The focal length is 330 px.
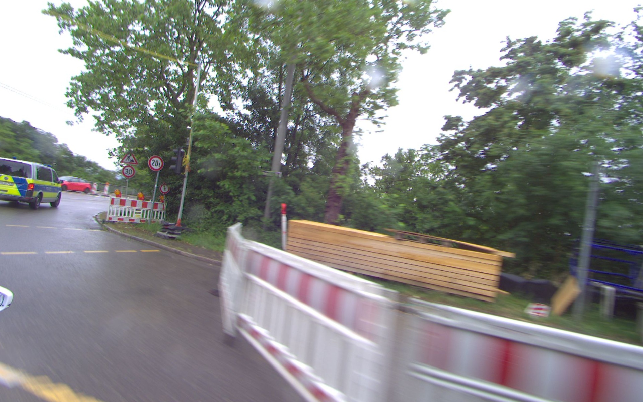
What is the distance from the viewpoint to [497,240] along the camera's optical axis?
976cm

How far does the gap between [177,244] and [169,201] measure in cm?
434

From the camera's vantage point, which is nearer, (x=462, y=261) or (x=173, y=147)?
(x=462, y=261)

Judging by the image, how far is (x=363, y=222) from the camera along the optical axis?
421 inches

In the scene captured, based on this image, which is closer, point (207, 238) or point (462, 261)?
point (462, 261)

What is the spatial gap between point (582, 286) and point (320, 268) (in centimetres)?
562

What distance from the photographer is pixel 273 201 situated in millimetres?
11054

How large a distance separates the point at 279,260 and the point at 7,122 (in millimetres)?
94184

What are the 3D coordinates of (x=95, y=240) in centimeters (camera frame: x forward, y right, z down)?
(953, -656, 84)

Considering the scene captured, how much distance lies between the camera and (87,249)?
777 centimetres

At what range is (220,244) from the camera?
424 inches

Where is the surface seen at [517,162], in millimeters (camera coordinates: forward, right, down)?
(8501, 5005, -1179)

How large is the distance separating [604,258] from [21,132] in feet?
323

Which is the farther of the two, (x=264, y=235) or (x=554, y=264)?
(x=264, y=235)

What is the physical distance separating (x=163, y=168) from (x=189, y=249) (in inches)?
227

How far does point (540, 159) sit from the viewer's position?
8880mm

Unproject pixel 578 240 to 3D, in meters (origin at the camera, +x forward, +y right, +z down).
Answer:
(7.39, 5.72, 0.65)

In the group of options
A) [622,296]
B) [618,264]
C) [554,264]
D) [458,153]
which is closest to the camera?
[622,296]

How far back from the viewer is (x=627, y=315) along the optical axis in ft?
23.7

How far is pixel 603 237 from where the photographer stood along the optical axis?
303 inches

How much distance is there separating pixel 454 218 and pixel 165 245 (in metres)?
8.89

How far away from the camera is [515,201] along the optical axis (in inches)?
346

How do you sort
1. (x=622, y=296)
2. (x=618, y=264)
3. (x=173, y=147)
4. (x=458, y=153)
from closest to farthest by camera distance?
(x=622, y=296) < (x=618, y=264) < (x=458, y=153) < (x=173, y=147)
